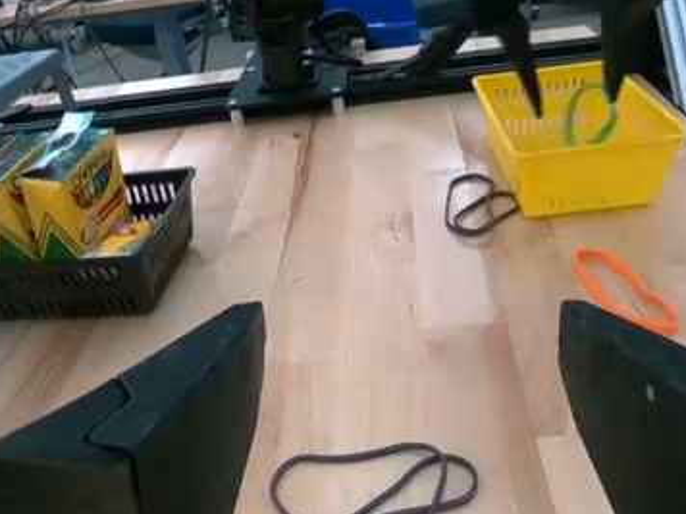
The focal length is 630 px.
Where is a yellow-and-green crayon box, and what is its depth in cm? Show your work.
Location: (74, 179)
Opposite edges: (63, 136), (87, 251)
Apparent span = √((87 − 63)² + (251 − 136)²) = 117 px
True span ≈ 7.2 cm
Depth = focal length × true span / apparent span = 630 × 7.2 / 117 = 38.8 cm
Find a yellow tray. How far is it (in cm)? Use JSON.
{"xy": [579, 178], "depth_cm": 40.4}
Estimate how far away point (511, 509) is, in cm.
25.2
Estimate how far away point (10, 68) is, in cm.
43.0
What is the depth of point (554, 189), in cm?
41.1
